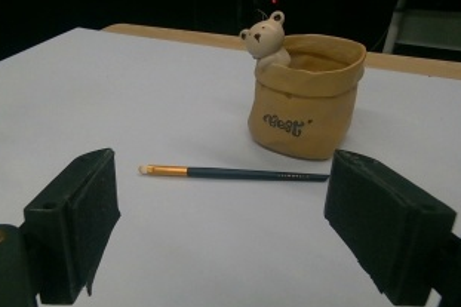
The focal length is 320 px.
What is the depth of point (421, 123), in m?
0.280
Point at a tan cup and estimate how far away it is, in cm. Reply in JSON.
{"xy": [304, 92], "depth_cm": 22.3}
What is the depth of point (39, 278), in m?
0.069
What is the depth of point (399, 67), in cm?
41.1
